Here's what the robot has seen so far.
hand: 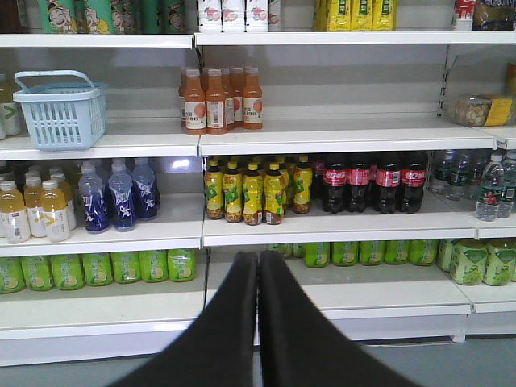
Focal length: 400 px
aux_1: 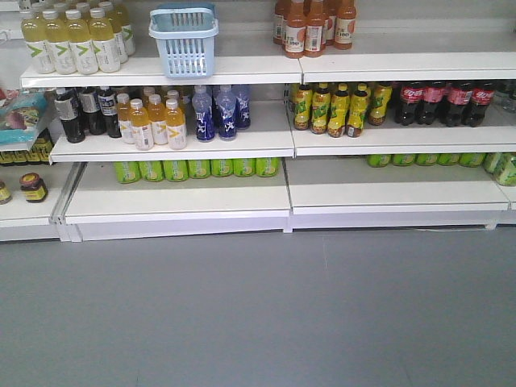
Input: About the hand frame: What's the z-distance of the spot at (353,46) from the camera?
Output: about 1.43 metres
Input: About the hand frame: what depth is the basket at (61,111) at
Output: about 0.93 metres
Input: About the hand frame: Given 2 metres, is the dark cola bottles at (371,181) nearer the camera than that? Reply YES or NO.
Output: YES
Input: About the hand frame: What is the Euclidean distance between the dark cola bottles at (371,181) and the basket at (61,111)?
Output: about 0.99 metres
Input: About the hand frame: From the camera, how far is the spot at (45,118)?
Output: about 0.93 metres
